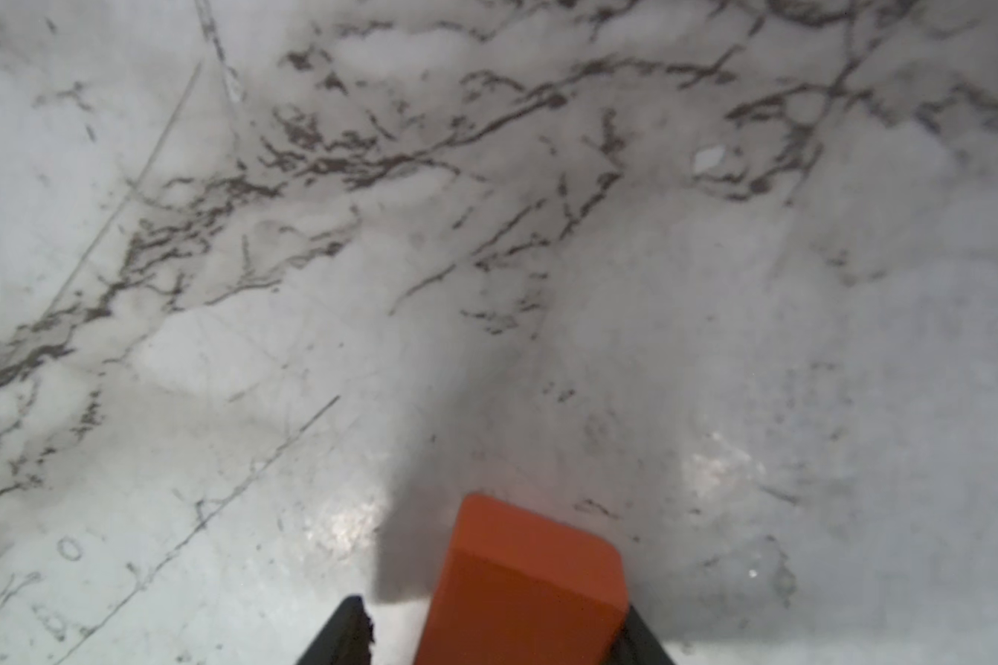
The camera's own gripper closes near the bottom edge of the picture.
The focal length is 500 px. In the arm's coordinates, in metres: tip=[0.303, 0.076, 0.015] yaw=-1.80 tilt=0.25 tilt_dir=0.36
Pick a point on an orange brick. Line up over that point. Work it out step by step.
Orange brick: at (510, 657)
Where the gripper would land: (479, 629)
Offset right in the picture ≈ 0.007 m
Offset up in the picture ≈ 0.005 m (measured parallel to the ground, though from here the point appears below the landing spot)
Picture right, in the arm's axes = (cos(yaw), sin(yaw)) = (cos(-1.80), sin(-1.80)) = (-0.227, -0.974)
Picture up, in the arm's axes = (-sin(yaw), cos(yaw)) = (0.974, -0.227)
Move = offset right · picture right + offset up · picture up = 0.007 · (-0.227, -0.974) + 0.005 · (0.974, -0.227) = (0.003, -0.008) m
Target = tip + move = (0.303, 0.076) + (0.003, -0.008) = (0.306, 0.068) m
Length of the move = √(0.003² + (-0.008)²) = 0.009 m
Lined up already (within 0.02 m)? 0.009 < 0.02, so yes
